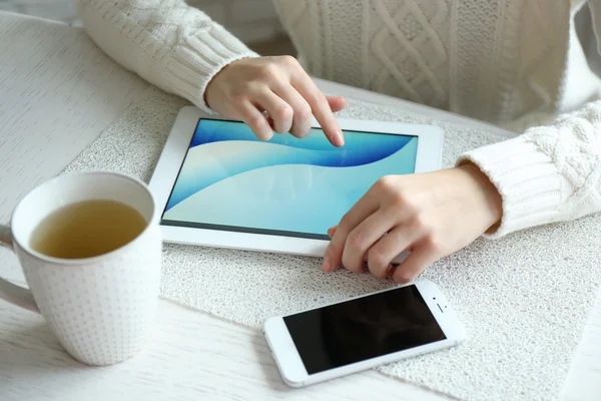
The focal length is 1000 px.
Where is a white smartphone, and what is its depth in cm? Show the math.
Location: (363, 333)
Edge pixels: (272, 353), (453, 313)
Apparent size = √((453 − 272)² + (353 − 313)²) = 185 px
Physical size ≈ 13.1 cm
Depth = focal length × physical size / apparent size = 1000 × 13.1 / 185 = 70.8 cm
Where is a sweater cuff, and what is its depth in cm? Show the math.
Location: (519, 183)
Edge pixels: (496, 143), (543, 223)
Apparent size = √((543 − 496)² + (223 − 143)²) = 93 px
Physical size ≈ 7.2 cm
Depth = focal length × physical size / apparent size = 1000 × 7.2 / 93 = 77.4 cm
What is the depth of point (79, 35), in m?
1.011
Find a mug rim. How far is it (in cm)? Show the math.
Location: (94, 258)
Edge pixels: (12, 238), (155, 204)
Apparent size = √((155 − 12)² + (238 − 204)²) = 147 px
Physical size ≈ 9.3 cm
Depth = focal length × physical size / apparent size = 1000 × 9.3 / 147 = 63.3 cm
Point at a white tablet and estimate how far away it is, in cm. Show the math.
Location: (276, 179)
Edge pixels: (156, 197), (441, 153)
Apparent size = √((441 − 156)² + (197 − 153)²) = 288 px
Physical size ≈ 23.8 cm
Depth = focal length × physical size / apparent size = 1000 × 23.8 / 288 = 82.6 cm
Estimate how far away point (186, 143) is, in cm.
86.8
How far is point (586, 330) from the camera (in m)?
0.722
